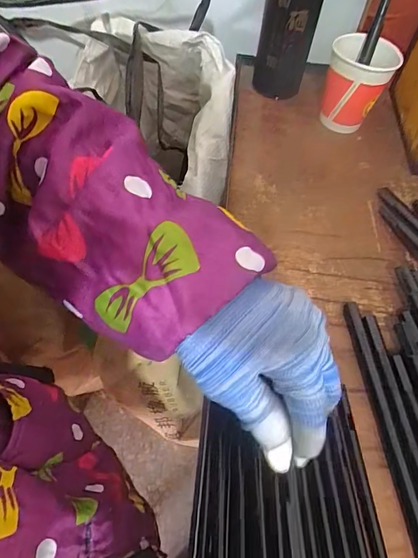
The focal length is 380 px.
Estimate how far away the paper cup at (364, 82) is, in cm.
44.9
